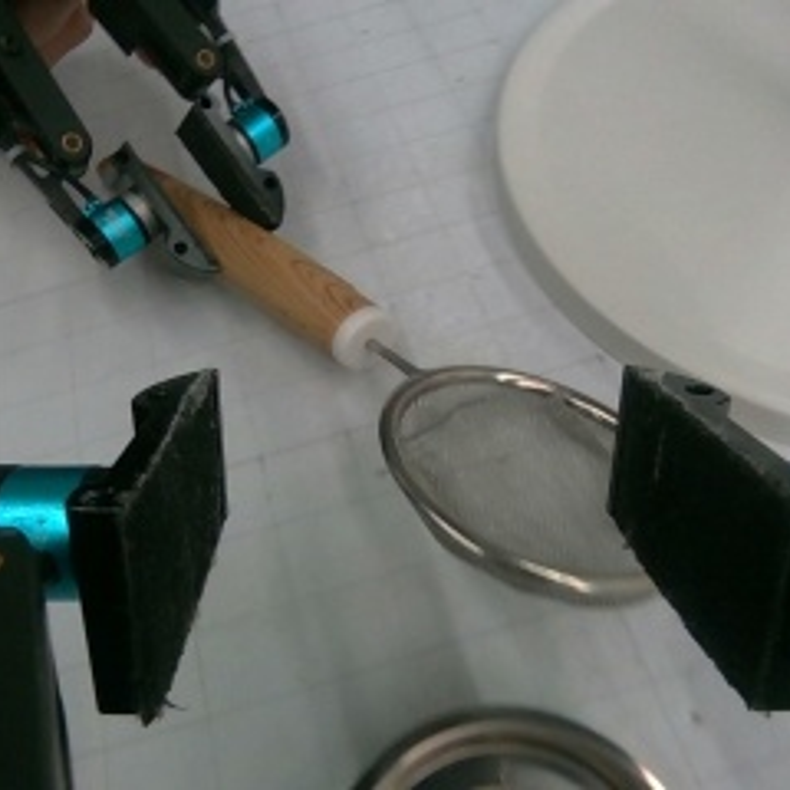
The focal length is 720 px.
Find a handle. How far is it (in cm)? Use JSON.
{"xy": [301, 291], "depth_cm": 17.8}
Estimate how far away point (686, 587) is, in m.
0.088
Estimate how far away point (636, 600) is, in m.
0.156
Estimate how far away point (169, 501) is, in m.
0.080
